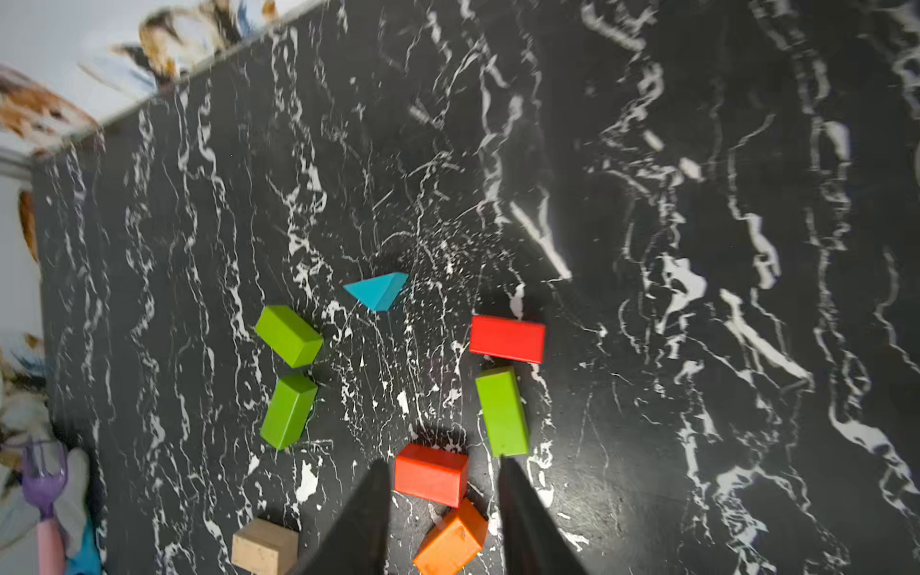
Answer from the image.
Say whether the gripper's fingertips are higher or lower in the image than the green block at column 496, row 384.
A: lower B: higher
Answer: A: lower
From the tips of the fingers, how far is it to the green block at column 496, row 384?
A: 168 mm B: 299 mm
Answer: A: 168 mm
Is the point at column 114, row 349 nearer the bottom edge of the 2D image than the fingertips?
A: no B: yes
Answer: A: no
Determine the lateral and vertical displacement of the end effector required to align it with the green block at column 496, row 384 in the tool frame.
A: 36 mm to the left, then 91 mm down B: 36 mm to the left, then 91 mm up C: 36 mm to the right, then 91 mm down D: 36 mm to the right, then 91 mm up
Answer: C: 36 mm to the right, then 91 mm down
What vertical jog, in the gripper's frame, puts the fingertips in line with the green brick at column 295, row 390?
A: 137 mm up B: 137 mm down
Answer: B: 137 mm down
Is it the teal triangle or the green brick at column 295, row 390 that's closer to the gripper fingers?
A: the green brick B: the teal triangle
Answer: B: the teal triangle
